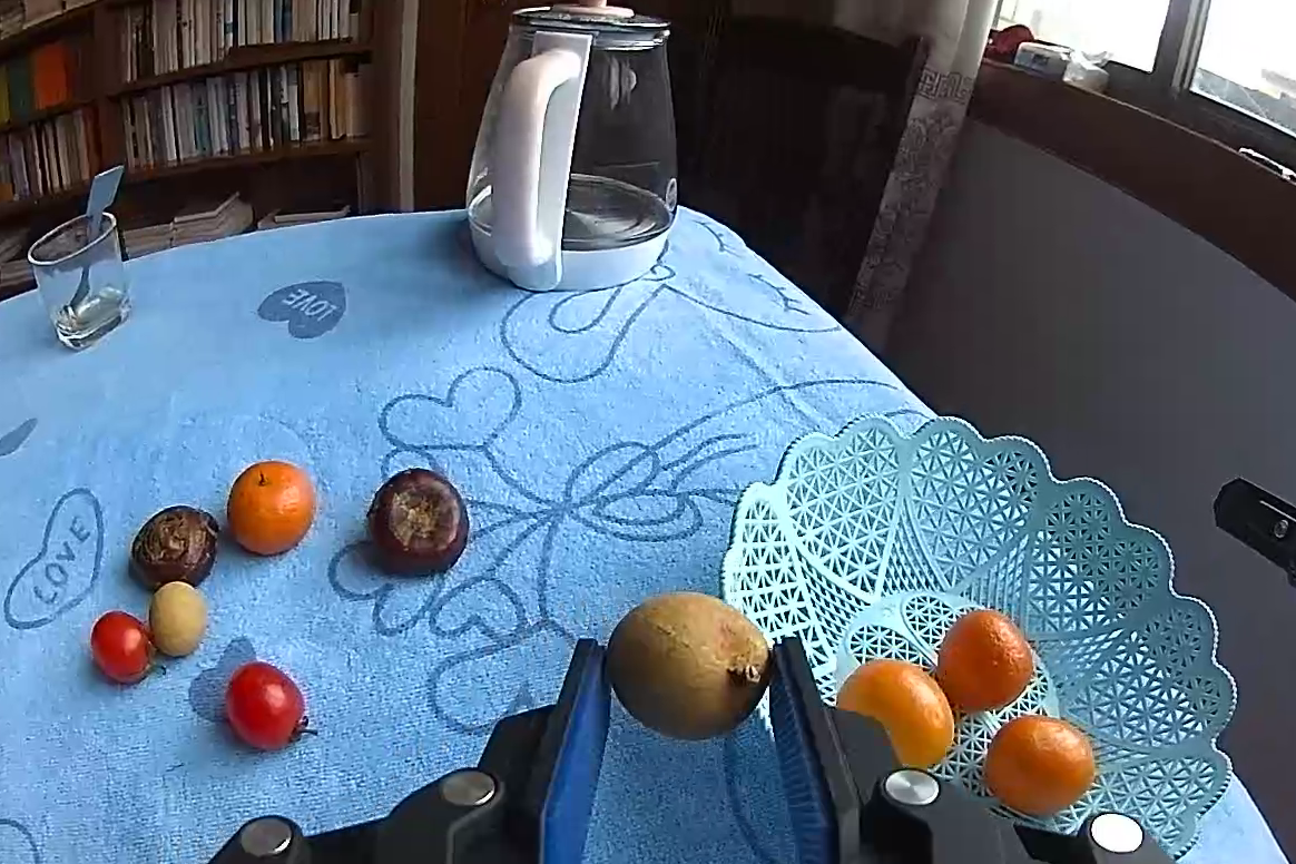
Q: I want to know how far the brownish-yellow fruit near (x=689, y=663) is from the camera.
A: 11.0 cm
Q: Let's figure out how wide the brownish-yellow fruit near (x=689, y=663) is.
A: 2.8 cm
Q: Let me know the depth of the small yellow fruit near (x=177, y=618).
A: 19.9 cm
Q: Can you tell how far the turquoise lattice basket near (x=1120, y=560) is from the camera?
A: 27.0 cm
